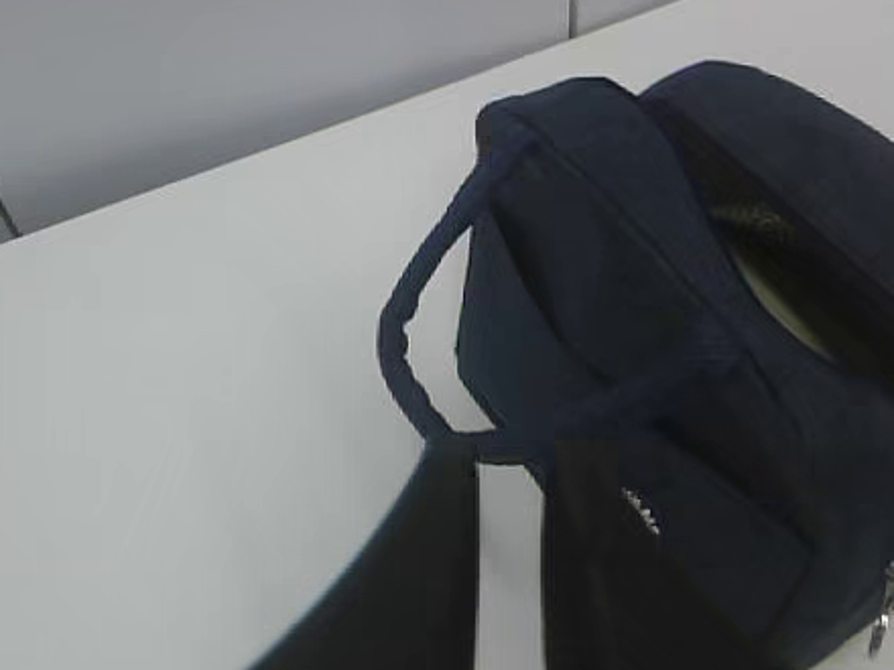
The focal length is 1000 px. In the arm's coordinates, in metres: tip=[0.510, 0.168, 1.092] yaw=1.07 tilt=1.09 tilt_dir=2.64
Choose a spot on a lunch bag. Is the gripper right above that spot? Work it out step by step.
Lunch bag: pixel (756, 303)
Spot straight below the gripper: below the picture
Gap right in the picture ~ 0.077 m
Gap up in the picture ~ 0.132 m
Picture right, in the arm's axes = (cos(yaw), sin(yaw)) = (cos(1.07), sin(1.07)) = (0.480, 0.877)
Picture up, in the arm's axes = (-sin(yaw), cos(yaw)) = (-0.877, 0.480)
Move = gap right * picture right + gap up * picture up = 0.077 * (0.480, 0.877) + 0.132 * (-0.877, 0.480) = (-0.079, 0.131) m
Goal = tip + move = (0.510, 0.168) + (-0.079, 0.131) = (0.431, 0.299) m
Distance to move = sqrt((-0.079)**2 + 0.131**2) = 0.153 m
Lined up (within 0.02 m)? 0.153 >= 0.02, so no
